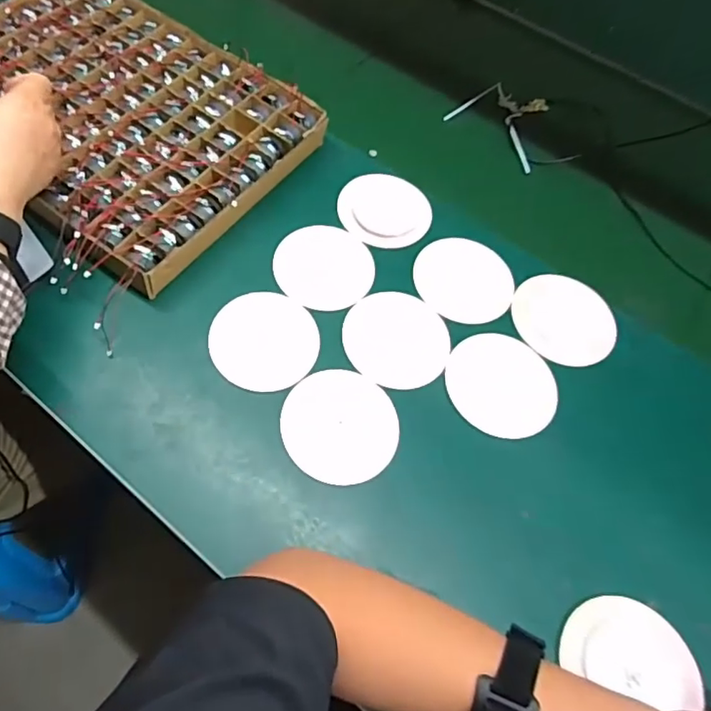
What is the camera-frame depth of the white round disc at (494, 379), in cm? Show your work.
Opposite edges: (445, 386), (556, 386)
True size parallel to the image plane ≈ 10.3 cm
Size in the image = 556 − 445 = 111 px
Focal length ≈ 550 px
Depth = focal length × true size ÷ size in the image = 550 × 10.3 ÷ 111 = 51.0 cm
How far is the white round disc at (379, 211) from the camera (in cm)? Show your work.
Opposite edges: (336, 211), (432, 211)
True size parallel to the image plane ≈ 10.3 cm
Size in the image = 432 − 336 = 96 px
Depth = focal length × true size ÷ size in the image = 550 × 10.3 ÷ 96 = 59.0 cm
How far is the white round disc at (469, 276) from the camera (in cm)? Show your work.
Opposite edges: (413, 281), (514, 281)
True size parallel to the image plane ≈ 10.3 cm
Size in the image = 514 − 413 = 101 px
Depth = focal length × true size ÷ size in the image = 550 × 10.3 ÷ 101 = 56.1 cm
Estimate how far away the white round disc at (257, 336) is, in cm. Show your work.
Opposite edges: (207, 342), (320, 342)
True size parallel to the image plane ≈ 10.6 cm
Size in the image = 320 − 207 = 113 px
Depth = focal length × true size ÷ size in the image = 550 × 10.6 ÷ 113 = 51.6 cm
